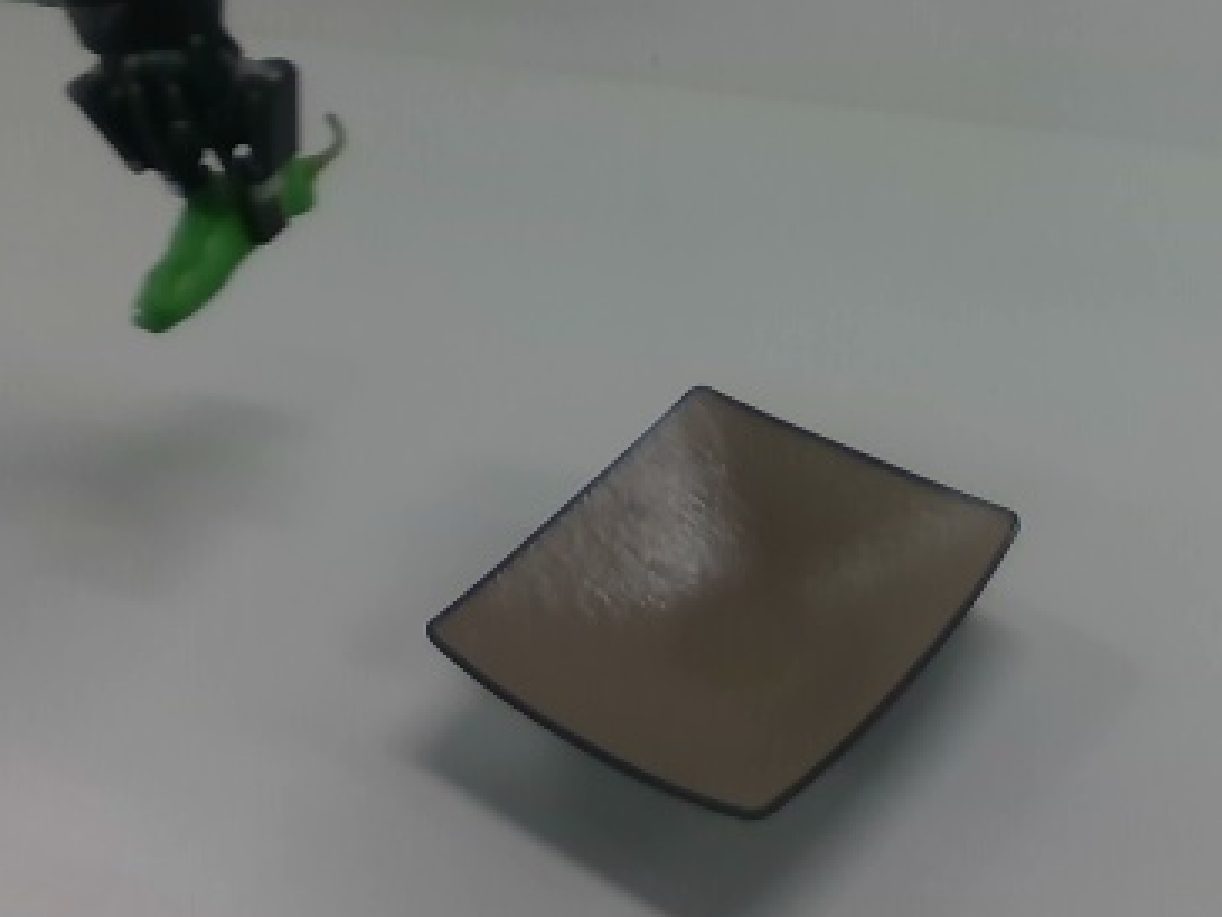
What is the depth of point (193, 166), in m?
1.085
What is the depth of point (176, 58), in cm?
102.5
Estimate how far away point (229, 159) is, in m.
1.048
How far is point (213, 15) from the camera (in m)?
1.017
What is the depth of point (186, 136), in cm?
108.3
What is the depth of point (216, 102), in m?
1.033
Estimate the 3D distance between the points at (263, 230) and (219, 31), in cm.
11.3
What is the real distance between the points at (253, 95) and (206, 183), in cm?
10.2
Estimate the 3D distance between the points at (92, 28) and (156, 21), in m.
0.032
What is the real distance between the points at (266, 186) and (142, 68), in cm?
8.8
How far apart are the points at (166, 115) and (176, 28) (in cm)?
6.8
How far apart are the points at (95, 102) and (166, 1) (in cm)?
10.4
